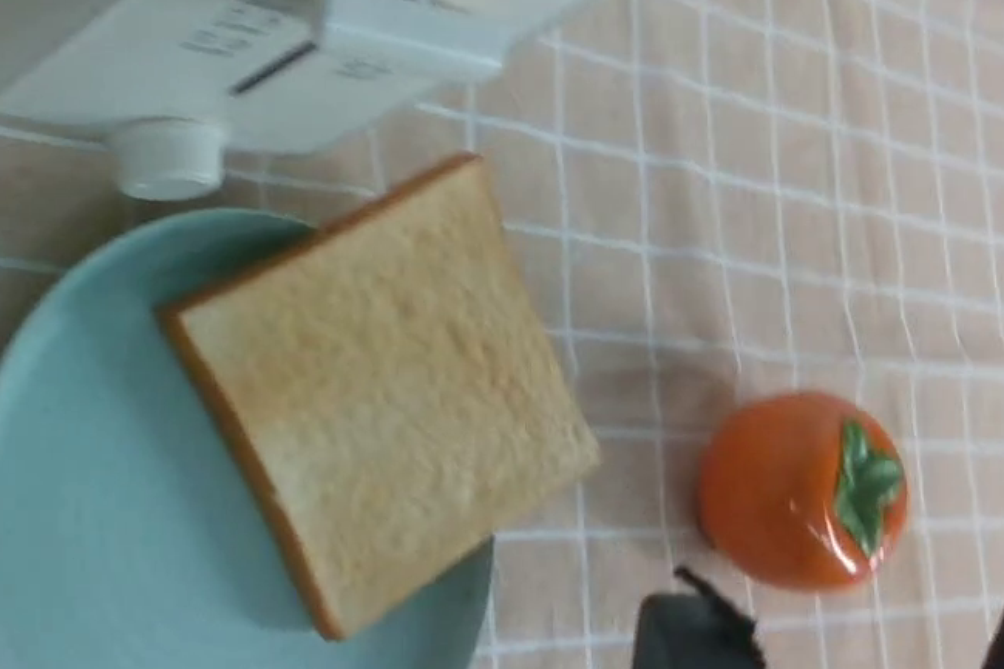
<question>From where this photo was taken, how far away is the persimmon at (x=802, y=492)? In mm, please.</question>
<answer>roughly 516 millimetres</answer>
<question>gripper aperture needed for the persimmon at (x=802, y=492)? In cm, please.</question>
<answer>roughly 7.7 centimetres</answer>
